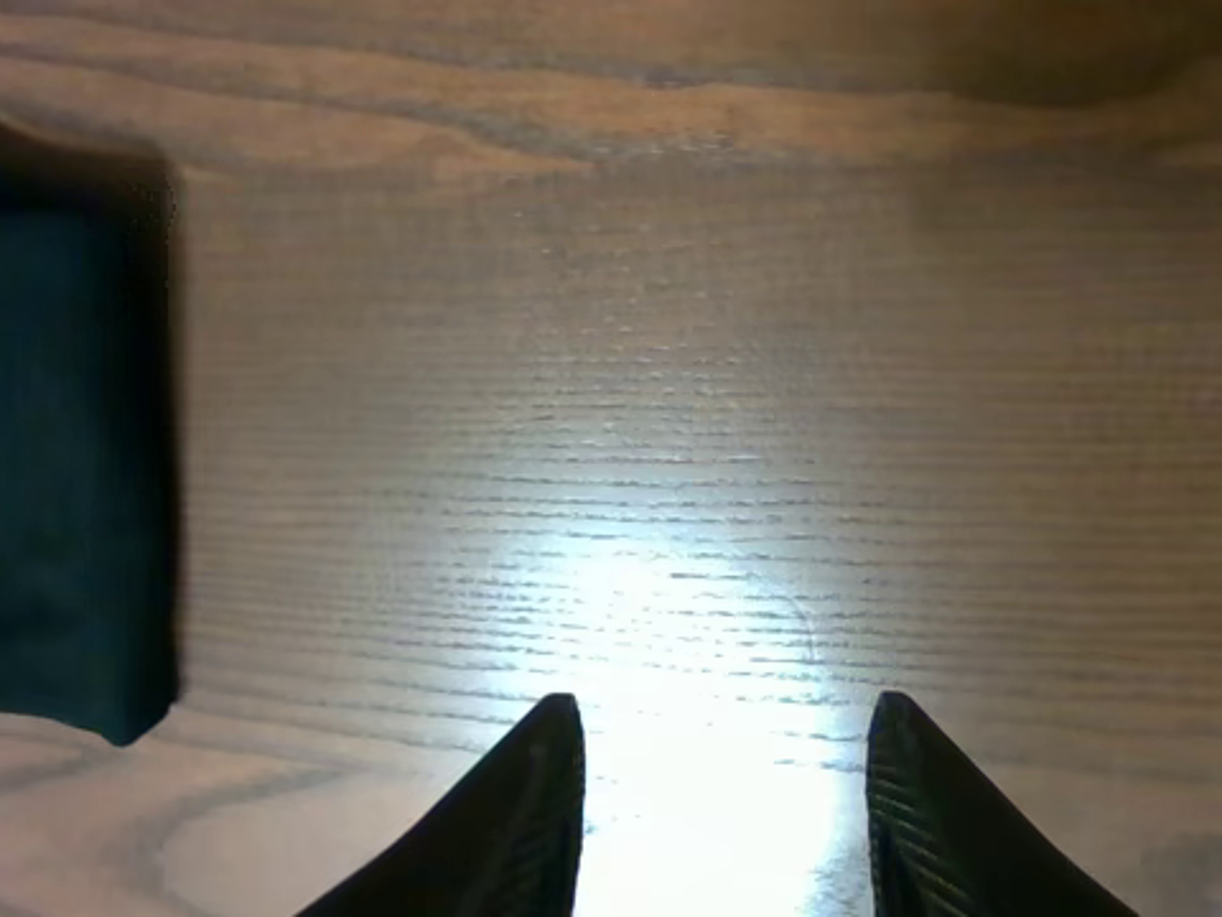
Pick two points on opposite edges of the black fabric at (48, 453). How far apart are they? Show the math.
Actual span ≈ 16.3 cm
Edge pixels: (48, 179), (48, 717)
Apparent span = 717 − 179 = 538 px
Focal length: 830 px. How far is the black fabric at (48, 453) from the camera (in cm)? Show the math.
Distance from the camera = focal length × actual span ÷ apparent span = 830 × 16.3 ÷ 538 = 25.1 cm
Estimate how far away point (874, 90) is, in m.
0.20
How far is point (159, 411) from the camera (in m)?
0.24
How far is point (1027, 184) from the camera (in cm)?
20.1
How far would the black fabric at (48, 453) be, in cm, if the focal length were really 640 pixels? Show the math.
Distance from the camera = focal length × actual span ÷ apparent span = 640 × 16.3 ÷ 538 = 19.4 cm
